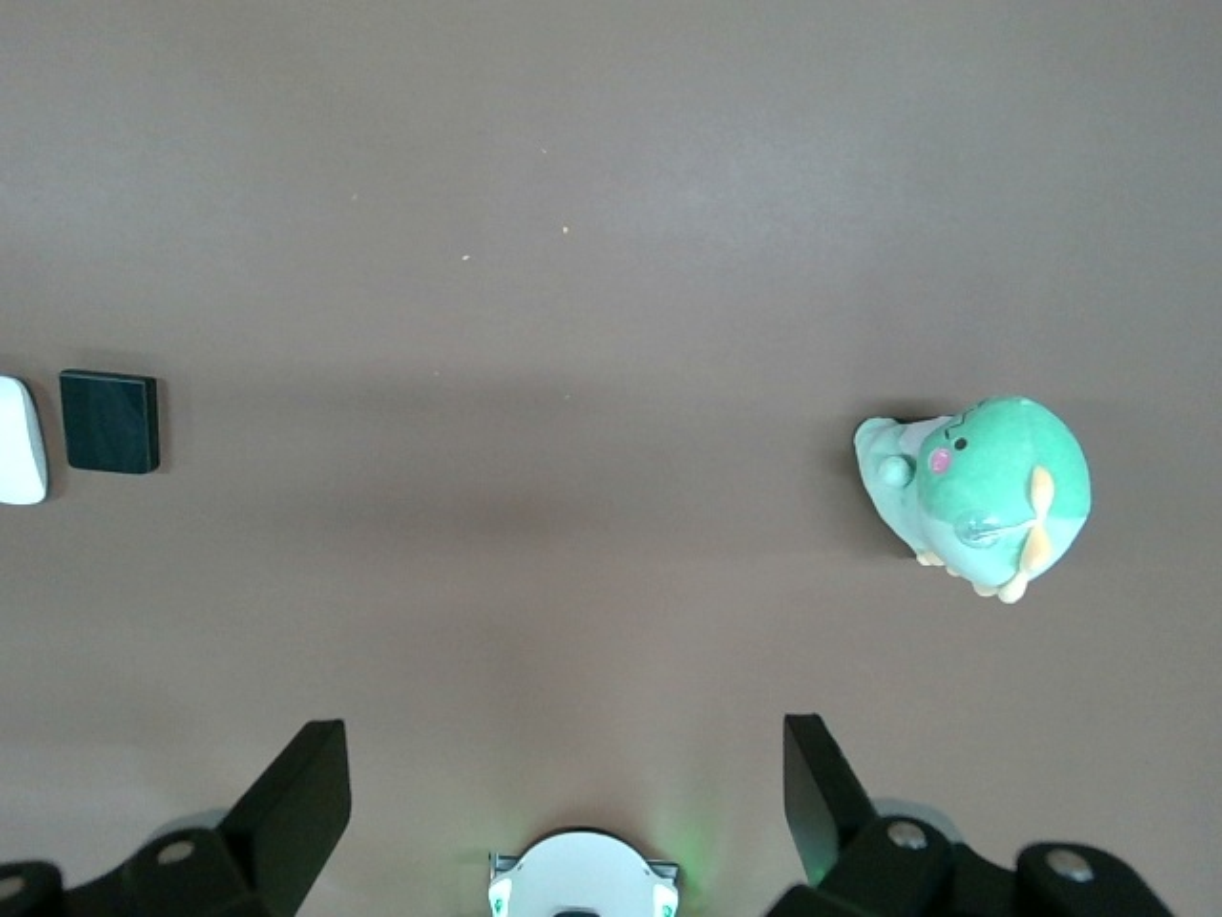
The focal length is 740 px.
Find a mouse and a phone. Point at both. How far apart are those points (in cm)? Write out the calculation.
Mouse: pixel (16, 442), depth ≈ 62.4 cm
Phone: pixel (111, 419), depth ≈ 61.7 cm
Offset across the image ≈ 8.8 cm
Depth offset = 62.4 − 61.7 = 0.7 cm
Straight-line distance = √(offset across the image² + depth offset²) = √(8.8² + 0.7²) = 8.8 cm
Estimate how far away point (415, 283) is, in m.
0.60
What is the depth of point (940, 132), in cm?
55.7
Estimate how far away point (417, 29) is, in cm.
55.0
